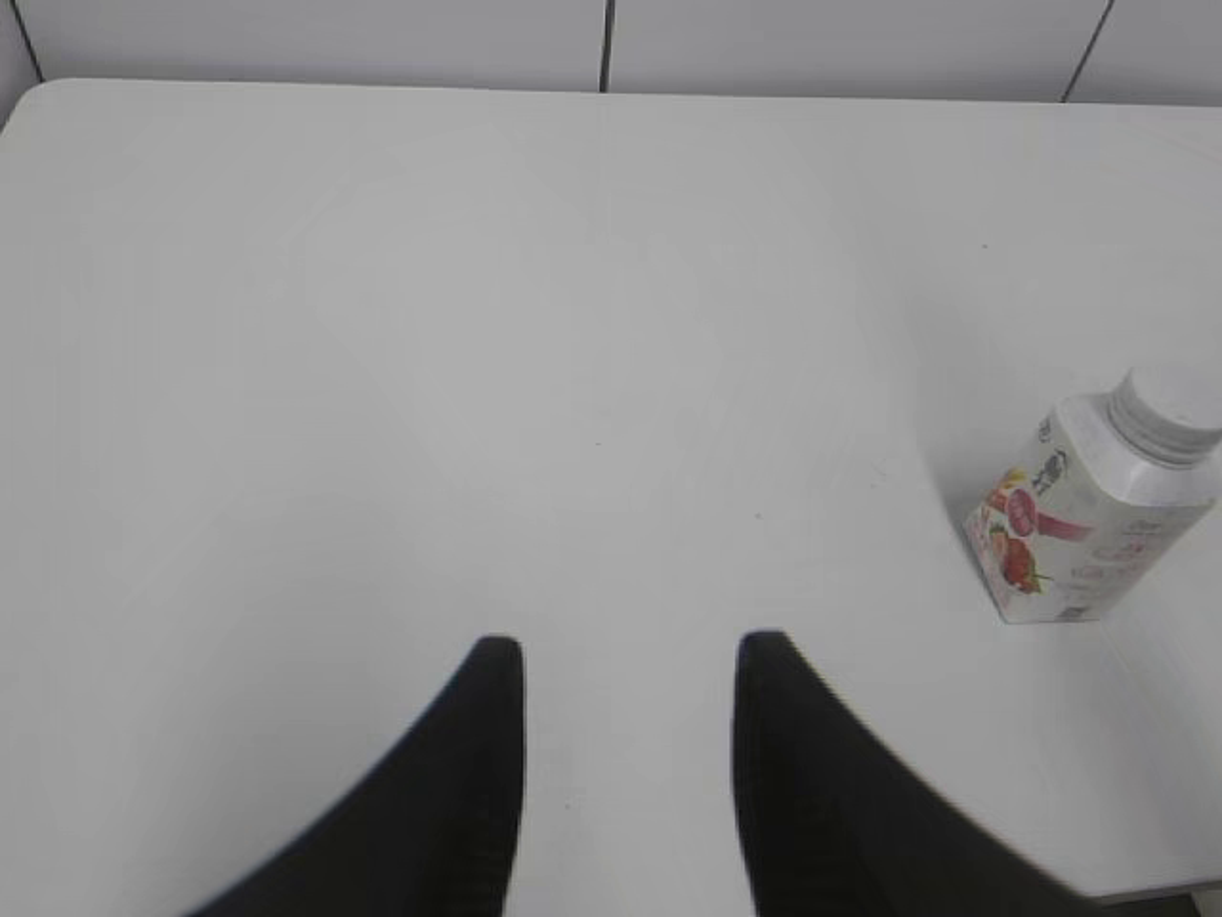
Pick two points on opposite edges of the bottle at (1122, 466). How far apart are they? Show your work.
Actual span ≈ 12.4 cm
Edges: (993, 596), (1203, 386)
Span in pixels = sqrt((1203 - 993)^2 + (596 - 386)^2) = 297 px
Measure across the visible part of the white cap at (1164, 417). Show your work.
Actual span ≈ 3.6 cm
Edges: (1164, 367), (1164, 461)
Span in pixels = 461 - 367 = 94 px
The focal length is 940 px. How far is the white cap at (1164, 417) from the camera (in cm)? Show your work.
Distance = focal length * actual span / span in pixels = 940 * 3.6 / 94 = 36.0 cm
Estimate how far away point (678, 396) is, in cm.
49.1
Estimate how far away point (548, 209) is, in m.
0.591
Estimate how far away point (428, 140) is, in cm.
63.3
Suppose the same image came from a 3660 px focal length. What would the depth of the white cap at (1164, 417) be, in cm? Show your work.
Distance = focal length * actual span / span in pixels = 3660 * 3.6 / 94 = 140.2 cm
